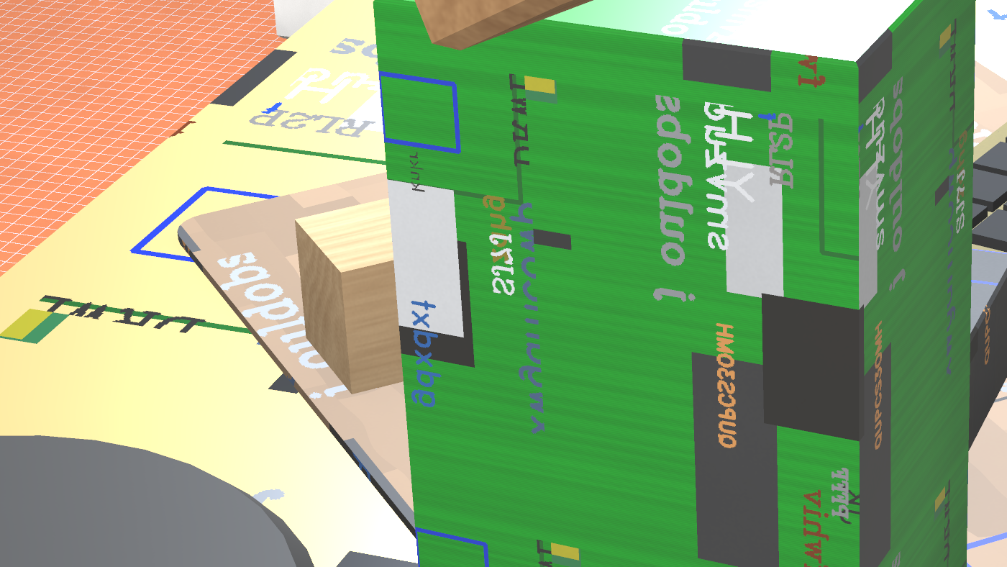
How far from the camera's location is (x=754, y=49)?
1.780 ft

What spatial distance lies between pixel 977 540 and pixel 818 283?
5.66 inches

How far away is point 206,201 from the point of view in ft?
2.85

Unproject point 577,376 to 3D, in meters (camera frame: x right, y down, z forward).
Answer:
(0.014, 0.018, 0.592)

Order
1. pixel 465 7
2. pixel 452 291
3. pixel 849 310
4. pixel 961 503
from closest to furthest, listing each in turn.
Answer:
pixel 465 7, pixel 849 310, pixel 452 291, pixel 961 503

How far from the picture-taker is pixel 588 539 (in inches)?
23.96

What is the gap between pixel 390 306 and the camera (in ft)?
2.46

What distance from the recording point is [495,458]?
24.03 inches

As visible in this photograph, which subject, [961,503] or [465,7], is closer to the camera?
[465,7]

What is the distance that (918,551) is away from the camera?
61.5cm

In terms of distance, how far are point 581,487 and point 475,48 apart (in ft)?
0.31

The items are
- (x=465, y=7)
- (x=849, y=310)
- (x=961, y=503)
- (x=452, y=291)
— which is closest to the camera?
(x=465, y=7)

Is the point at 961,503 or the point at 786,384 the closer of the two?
the point at 786,384

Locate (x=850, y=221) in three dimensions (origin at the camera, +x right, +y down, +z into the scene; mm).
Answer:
(63, -11, 548)

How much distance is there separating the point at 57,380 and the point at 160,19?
1891mm

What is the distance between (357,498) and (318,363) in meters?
0.07

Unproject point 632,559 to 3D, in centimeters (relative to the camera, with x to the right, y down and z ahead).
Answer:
(2.6, 5.5, 60.6)

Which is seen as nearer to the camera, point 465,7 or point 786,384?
point 465,7

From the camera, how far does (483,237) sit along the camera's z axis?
0.59 meters

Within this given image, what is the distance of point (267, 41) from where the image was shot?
2584 mm

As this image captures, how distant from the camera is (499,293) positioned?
0.59m

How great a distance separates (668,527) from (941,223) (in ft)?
0.26

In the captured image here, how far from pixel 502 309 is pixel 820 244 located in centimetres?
7.1
